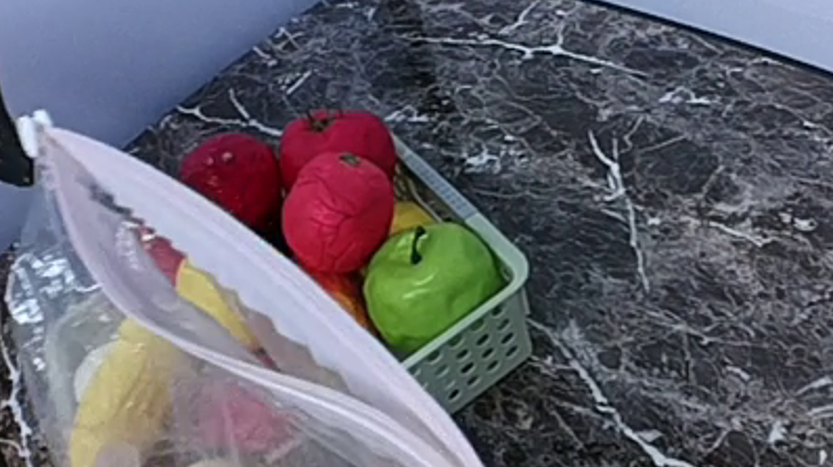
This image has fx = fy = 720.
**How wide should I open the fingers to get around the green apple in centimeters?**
7.5 cm

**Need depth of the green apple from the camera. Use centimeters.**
38.3 cm

